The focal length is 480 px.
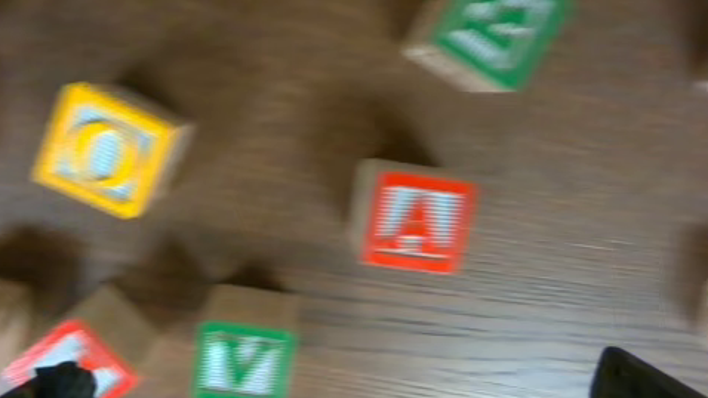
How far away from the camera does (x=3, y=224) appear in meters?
0.163

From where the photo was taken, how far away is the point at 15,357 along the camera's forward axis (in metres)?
0.168

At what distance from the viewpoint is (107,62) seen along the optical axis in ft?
0.515

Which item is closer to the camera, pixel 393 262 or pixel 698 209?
pixel 393 262

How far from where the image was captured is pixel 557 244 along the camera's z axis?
0.192 metres

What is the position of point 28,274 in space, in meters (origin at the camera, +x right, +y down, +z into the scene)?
(-0.119, 0.028, 0.167)

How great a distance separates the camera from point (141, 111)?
13.5cm

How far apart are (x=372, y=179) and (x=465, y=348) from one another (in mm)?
89

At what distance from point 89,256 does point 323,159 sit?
9.2cm

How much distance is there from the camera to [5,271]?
166 millimetres

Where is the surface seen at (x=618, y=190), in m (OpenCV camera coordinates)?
(0.102, -0.003, 0.191)

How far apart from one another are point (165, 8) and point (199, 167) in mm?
53

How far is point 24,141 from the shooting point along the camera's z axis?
0.158m

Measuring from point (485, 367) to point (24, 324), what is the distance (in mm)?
181

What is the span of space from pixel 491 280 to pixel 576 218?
0.041m

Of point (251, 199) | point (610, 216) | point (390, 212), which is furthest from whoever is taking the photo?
point (610, 216)

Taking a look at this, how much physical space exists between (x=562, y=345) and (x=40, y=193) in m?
0.210

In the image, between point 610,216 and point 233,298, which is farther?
point 610,216

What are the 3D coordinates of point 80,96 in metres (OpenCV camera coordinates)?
(-0.076, -0.028, 0.130)

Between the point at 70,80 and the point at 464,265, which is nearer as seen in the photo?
the point at 70,80

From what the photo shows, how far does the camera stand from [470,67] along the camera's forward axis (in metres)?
0.142

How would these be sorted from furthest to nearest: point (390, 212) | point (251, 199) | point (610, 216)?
point (610, 216)
point (251, 199)
point (390, 212)

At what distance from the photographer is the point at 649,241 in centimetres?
19.7
